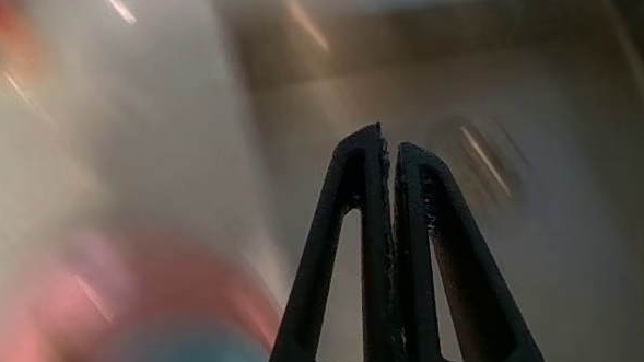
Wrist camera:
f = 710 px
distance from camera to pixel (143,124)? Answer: 49.2 centimeters
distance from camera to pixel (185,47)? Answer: 51.7 centimeters
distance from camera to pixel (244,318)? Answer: 44.9 centimeters
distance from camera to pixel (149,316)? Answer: 44.4 centimeters
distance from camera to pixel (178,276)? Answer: 44.8 centimeters
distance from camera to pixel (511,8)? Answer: 60.9 centimeters
